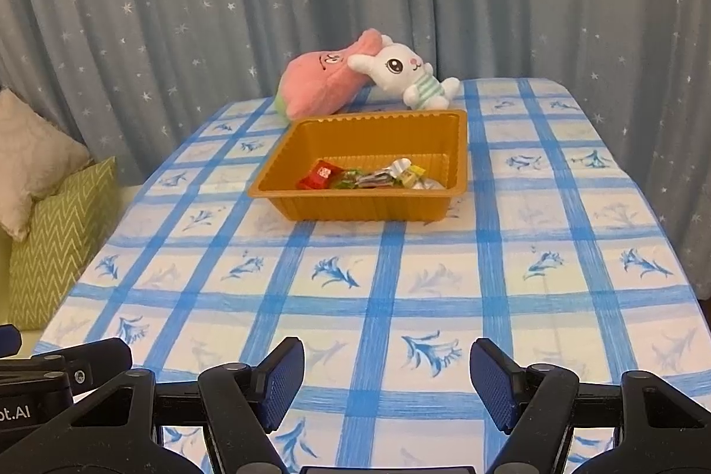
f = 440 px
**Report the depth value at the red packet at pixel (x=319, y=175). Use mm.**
615 millimeters.

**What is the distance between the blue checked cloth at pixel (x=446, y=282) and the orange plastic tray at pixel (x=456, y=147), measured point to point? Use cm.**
20.9 centimeters.

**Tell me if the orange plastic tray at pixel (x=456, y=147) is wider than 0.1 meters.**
Yes.

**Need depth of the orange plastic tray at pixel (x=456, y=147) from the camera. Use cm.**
58.0 centimeters.

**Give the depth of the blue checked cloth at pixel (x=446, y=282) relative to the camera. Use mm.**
463 millimeters.

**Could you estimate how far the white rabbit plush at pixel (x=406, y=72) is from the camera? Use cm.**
71.0 centimeters.

